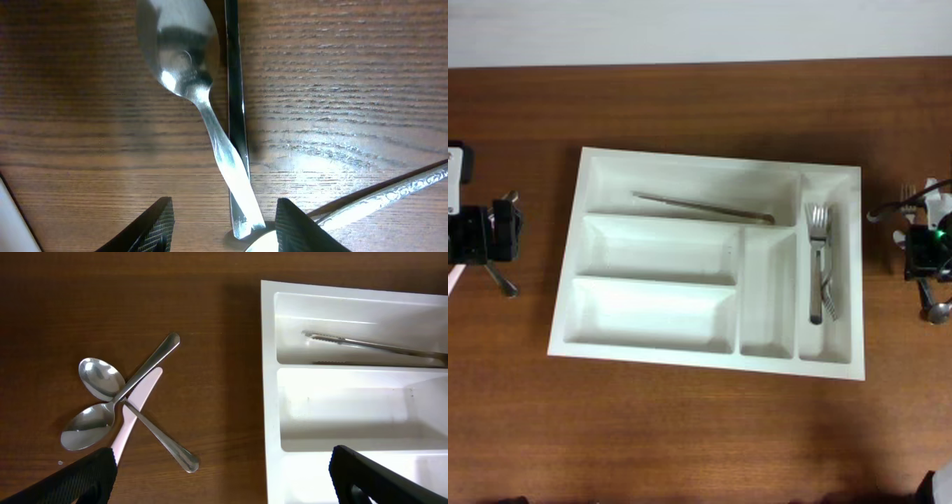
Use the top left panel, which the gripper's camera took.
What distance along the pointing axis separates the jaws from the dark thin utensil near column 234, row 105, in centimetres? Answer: Along the tool axis, the dark thin utensil near column 234, row 105 sits beyond the tool tip by 1.9 centimetres.
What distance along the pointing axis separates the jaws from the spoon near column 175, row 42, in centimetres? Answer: Along the tool axis, the spoon near column 175, row 42 sits beyond the tool tip by 1.7 centimetres.
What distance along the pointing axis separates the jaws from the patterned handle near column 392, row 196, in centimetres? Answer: Along the tool axis, the patterned handle near column 392, row 196 sits beyond the tool tip by 1.8 centimetres.
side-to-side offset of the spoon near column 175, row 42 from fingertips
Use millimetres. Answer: The left/right gap between the gripper fingers and the spoon near column 175, row 42 measures 17 millimetres to the left.
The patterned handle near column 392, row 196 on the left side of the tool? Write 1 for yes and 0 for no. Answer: 0
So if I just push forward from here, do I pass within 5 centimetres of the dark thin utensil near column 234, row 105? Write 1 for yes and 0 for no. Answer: 1
